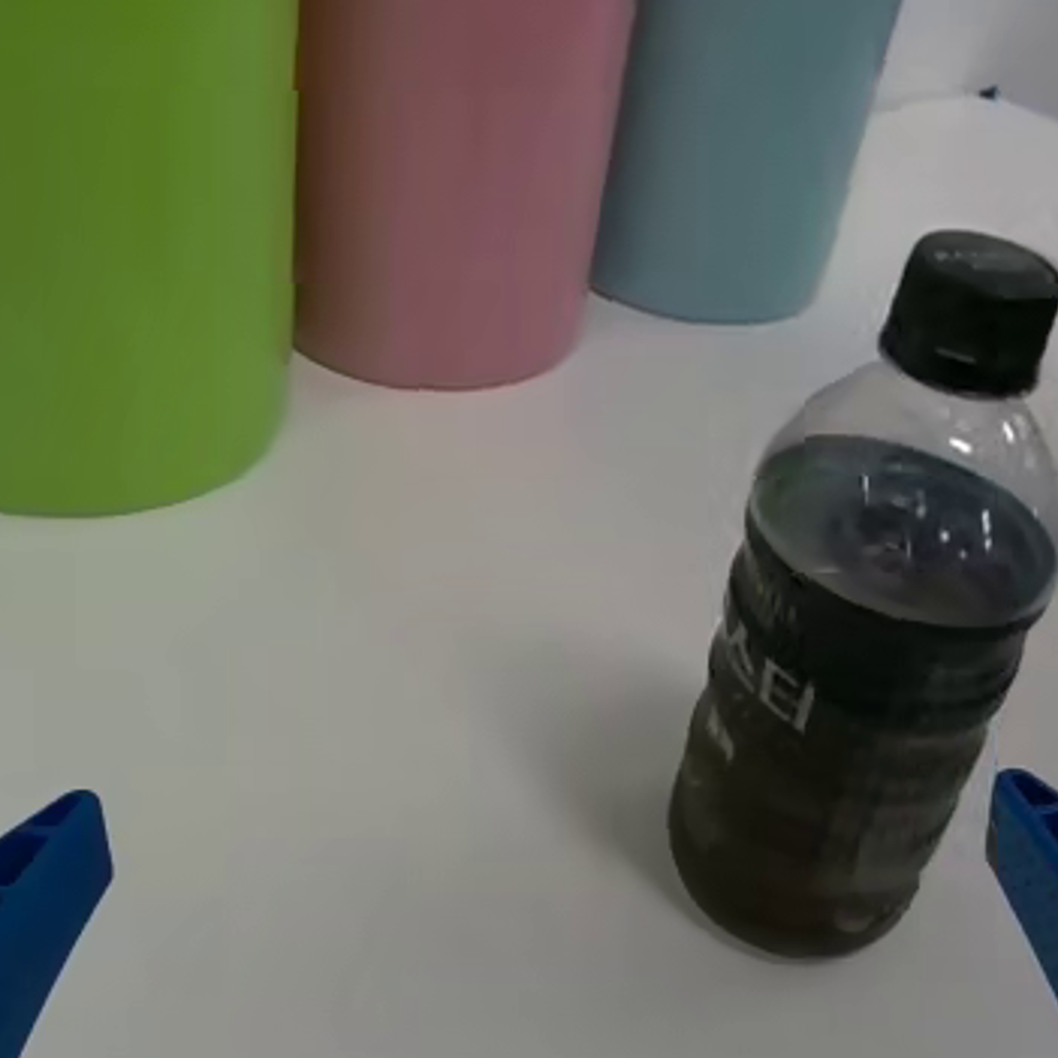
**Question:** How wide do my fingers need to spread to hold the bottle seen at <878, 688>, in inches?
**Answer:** 2.5

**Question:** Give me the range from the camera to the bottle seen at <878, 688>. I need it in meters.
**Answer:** 0.249

